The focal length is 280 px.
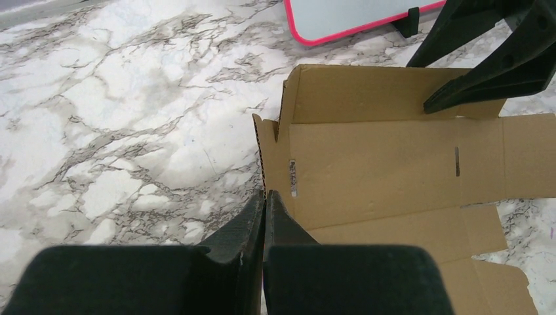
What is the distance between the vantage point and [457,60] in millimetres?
356

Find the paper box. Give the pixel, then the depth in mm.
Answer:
[374, 170], 255 mm

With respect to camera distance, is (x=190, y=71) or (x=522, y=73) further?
(x=190, y=71)

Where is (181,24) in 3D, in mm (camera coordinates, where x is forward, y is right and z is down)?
(354, -124, -171)

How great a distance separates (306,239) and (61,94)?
35.4cm

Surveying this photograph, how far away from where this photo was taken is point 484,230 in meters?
0.28

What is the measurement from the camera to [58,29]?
342mm

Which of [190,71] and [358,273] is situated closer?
[358,273]

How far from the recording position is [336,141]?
0.24 meters

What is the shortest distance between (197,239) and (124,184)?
94 mm

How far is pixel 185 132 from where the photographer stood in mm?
304

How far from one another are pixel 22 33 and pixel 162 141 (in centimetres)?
23.0

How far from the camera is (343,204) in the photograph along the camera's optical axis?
0.25 metres

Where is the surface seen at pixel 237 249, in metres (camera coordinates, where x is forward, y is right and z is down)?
(0.075, -0.012, 0.023)

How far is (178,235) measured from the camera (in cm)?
26.8

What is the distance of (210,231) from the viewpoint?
27.1 cm

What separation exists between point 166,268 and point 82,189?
0.31m

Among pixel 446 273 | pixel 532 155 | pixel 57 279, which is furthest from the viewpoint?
pixel 532 155
